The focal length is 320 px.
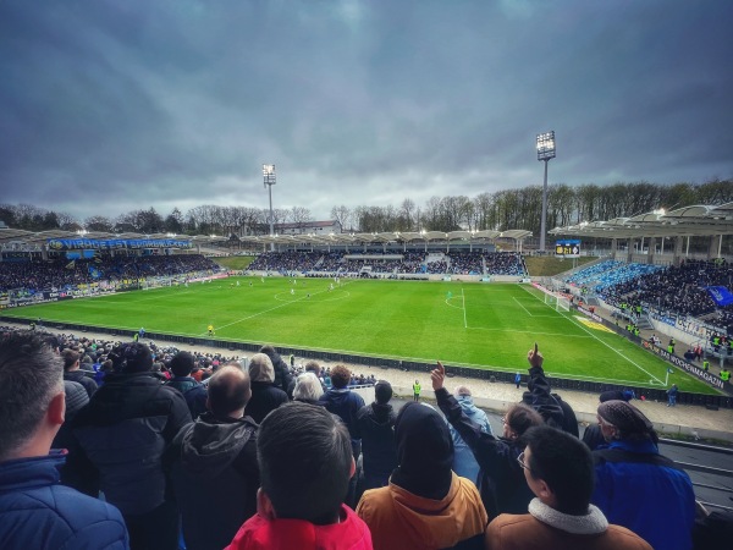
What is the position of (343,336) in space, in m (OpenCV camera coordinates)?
(-1.69, 4.61, 24.22)

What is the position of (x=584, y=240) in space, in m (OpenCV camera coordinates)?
(46.99, -7.50, 69.81)

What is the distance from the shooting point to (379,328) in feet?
86.3

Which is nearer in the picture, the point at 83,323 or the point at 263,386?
the point at 263,386

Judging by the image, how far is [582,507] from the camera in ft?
5.98

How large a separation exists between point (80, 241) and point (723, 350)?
236ft

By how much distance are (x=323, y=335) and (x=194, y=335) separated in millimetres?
9726

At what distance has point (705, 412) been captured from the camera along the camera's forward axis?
14.1m

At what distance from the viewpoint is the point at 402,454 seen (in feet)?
7.23

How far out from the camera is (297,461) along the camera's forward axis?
1418 mm

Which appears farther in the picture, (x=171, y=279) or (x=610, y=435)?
(x=171, y=279)

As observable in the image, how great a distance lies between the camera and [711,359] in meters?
19.3

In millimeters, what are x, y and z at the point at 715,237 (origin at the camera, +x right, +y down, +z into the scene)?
(38861, -4152, 36094)

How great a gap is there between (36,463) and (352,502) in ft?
9.53

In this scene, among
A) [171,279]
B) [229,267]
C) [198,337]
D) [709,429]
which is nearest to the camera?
[709,429]

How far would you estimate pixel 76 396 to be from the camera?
3.92 meters

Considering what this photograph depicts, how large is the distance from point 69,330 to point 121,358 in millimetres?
31092

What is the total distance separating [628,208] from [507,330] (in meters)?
65.8

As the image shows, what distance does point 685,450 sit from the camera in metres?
11.4

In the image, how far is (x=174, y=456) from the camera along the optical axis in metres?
2.94

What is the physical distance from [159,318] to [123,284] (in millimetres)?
23201

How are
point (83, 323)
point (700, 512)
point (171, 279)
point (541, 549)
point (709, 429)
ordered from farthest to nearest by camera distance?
point (171, 279) > point (83, 323) > point (709, 429) > point (700, 512) > point (541, 549)

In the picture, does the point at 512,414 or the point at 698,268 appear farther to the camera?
the point at 698,268
